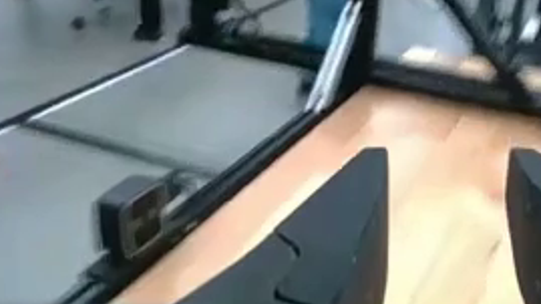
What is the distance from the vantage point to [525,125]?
30.14 inches

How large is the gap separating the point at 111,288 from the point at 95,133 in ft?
6.716

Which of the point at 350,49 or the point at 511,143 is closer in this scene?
the point at 511,143

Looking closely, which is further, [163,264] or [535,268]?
[163,264]

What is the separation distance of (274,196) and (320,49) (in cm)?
36.1

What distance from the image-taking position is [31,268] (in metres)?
1.825

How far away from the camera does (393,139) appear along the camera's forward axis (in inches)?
28.76

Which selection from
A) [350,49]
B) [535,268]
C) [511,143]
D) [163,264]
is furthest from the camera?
[350,49]

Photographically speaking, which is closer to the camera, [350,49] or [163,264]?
[163,264]

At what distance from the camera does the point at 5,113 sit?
2588mm

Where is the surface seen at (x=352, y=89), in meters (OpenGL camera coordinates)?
(0.111, 0.083, -0.860)

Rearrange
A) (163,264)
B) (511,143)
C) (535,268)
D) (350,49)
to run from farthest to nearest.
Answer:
(350,49)
(511,143)
(163,264)
(535,268)

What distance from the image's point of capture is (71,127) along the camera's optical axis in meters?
2.533

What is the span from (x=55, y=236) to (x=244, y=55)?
47.34 inches

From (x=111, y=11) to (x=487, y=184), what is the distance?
348.8 cm

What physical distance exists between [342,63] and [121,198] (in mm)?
385

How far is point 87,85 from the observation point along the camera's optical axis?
2868 mm

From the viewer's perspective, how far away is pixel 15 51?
3215 mm

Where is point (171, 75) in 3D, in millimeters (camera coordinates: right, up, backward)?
(-423, 349, -3016)

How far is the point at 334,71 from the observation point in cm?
80.1

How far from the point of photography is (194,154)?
93.14 inches

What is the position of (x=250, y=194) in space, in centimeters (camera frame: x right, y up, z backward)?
(-1.5, -3.8, -63.1)

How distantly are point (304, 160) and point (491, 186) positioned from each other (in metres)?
0.193
